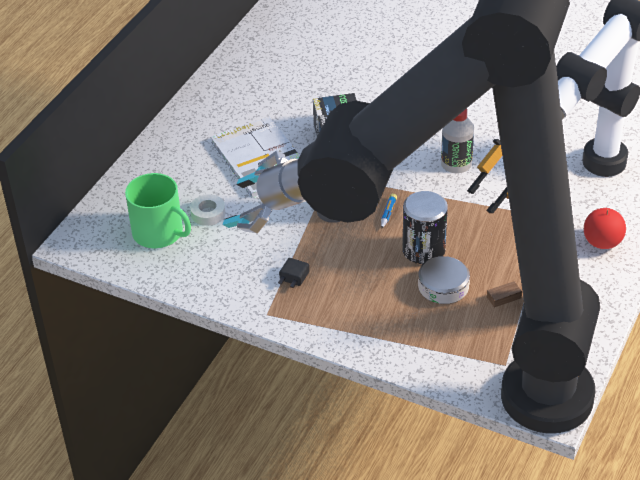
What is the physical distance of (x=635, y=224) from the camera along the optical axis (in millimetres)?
2460

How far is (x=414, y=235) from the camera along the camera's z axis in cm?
235.6

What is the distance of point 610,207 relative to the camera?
2493 mm

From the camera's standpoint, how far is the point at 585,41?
2845 millimetres

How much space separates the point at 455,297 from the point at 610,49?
0.480 m

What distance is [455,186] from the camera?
2543mm

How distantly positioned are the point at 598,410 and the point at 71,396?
120.9 cm

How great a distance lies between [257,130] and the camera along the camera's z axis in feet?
8.692

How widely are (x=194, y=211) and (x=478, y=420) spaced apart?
64.9cm

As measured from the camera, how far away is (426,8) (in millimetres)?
2942

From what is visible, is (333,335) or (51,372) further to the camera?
(51,372)

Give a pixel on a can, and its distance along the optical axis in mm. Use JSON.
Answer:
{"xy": [424, 226], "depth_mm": 2334}

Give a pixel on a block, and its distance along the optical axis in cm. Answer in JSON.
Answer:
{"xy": [504, 294], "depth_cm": 232.4}

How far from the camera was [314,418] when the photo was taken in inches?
126.09

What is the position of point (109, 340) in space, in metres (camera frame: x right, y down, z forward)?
(-0.420, 0.200, 2.811)

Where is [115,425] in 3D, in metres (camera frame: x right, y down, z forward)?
(-0.428, 0.389, 2.953)

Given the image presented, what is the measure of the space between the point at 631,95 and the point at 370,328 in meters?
0.619

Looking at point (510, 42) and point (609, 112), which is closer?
point (510, 42)
